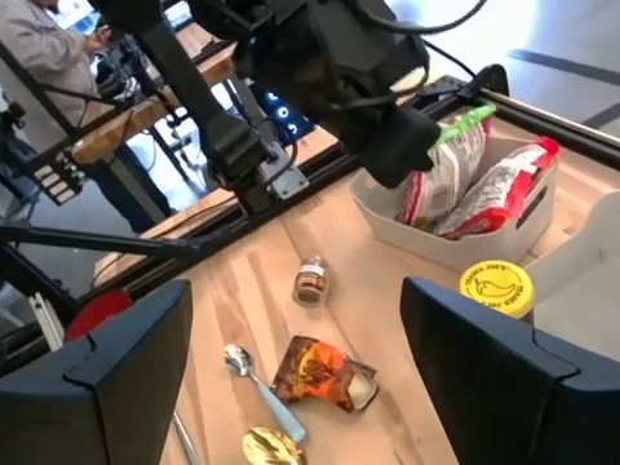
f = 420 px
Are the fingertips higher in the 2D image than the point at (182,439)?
yes
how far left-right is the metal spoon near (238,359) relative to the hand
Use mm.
left by 45
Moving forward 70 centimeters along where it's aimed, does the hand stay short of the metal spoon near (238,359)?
no
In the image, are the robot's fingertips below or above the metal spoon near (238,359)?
above
